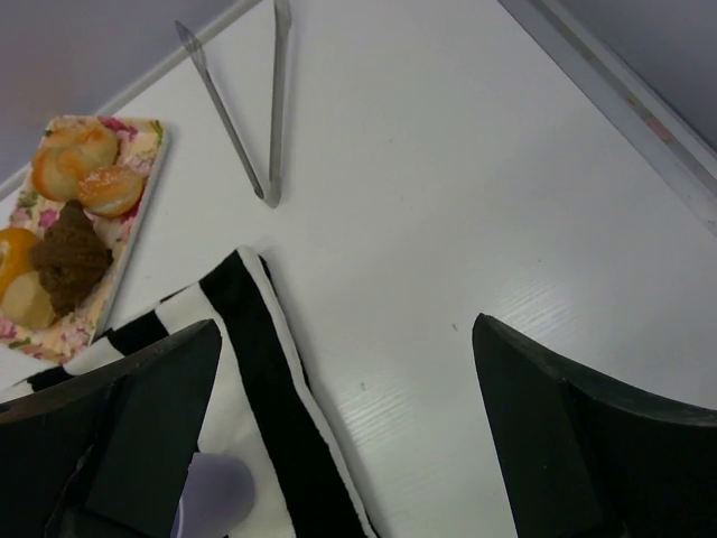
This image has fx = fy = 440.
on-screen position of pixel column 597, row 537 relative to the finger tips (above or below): below
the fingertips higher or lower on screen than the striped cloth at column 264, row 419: higher
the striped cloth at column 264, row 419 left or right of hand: left
